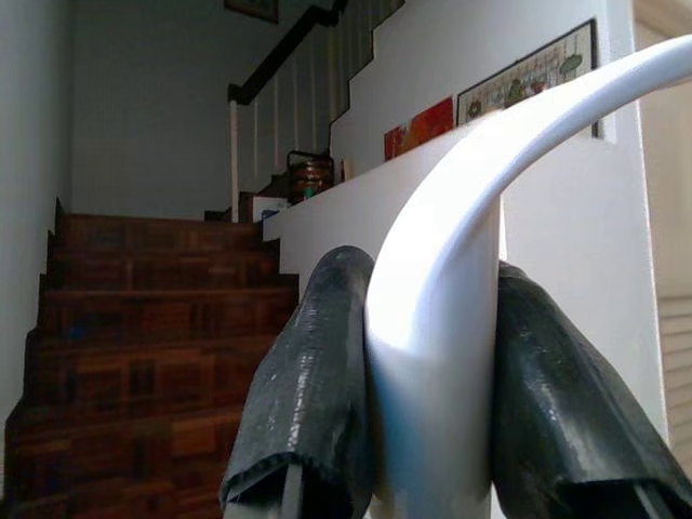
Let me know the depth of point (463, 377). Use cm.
6.2 cm
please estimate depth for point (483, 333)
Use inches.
2.5 in
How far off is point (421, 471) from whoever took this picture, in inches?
2.5 in
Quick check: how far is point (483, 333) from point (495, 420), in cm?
1.4 cm
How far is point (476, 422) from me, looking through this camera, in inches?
2.5 in
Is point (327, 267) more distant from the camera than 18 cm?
no
